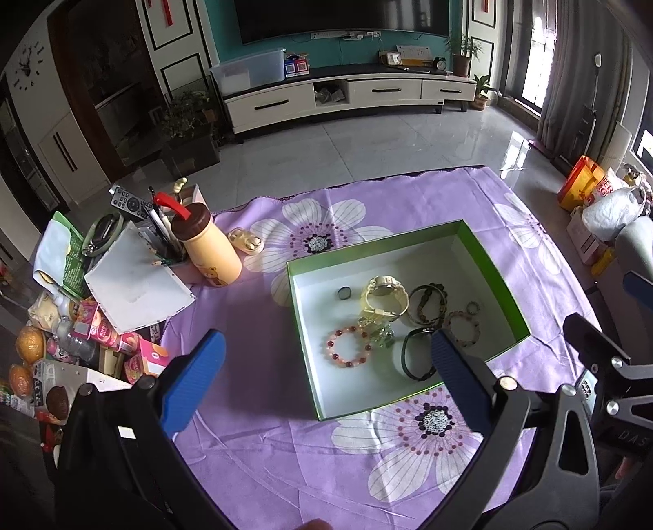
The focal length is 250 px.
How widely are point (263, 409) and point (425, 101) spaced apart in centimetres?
216.6

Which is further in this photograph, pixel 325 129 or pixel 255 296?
pixel 325 129

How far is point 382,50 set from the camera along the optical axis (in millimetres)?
1467

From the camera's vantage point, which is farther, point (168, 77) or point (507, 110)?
point (507, 110)

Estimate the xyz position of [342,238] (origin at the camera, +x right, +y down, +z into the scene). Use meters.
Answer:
(0.028, -0.036, 0.440)

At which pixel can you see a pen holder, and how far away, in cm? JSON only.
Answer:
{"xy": [163, 237], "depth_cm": 36.5}

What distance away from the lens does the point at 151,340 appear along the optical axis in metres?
0.35

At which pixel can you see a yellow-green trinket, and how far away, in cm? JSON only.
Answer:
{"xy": [377, 330], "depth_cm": 32.9}

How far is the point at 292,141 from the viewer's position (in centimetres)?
155.5

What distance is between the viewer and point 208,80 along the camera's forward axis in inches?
53.38

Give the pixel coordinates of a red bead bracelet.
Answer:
[349,346]

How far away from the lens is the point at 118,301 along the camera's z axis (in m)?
0.29

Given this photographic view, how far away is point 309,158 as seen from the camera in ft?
4.59

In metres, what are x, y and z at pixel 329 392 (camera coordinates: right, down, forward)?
(0.004, 0.172, 0.289)

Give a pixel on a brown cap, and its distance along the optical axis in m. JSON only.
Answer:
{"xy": [193, 222], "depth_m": 0.305}

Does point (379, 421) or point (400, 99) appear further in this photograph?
point (400, 99)

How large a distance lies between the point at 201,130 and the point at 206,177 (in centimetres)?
36.4

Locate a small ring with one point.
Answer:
(345,291)

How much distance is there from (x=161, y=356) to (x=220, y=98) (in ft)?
5.64

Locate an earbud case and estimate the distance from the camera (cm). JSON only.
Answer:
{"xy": [246, 241], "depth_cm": 43.5}

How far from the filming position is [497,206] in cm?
45.4

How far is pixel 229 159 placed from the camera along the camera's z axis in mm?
1521

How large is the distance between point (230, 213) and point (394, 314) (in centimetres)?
39.1
